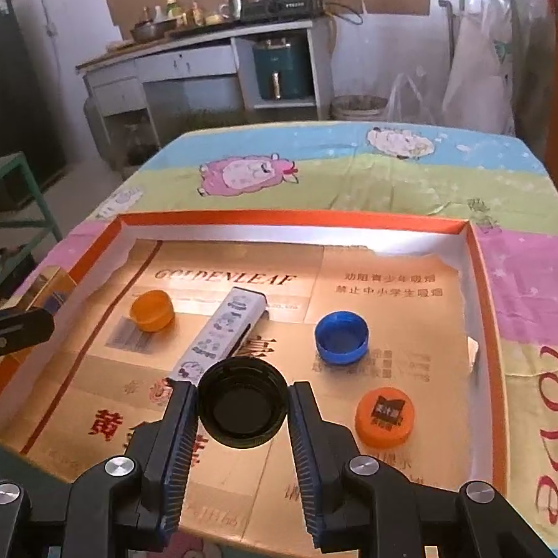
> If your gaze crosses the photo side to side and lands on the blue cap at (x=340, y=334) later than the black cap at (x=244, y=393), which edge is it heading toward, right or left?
Right.
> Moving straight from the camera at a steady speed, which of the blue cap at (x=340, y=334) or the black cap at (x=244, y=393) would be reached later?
The blue cap.
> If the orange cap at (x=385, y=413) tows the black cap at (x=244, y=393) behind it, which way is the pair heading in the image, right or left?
Right.
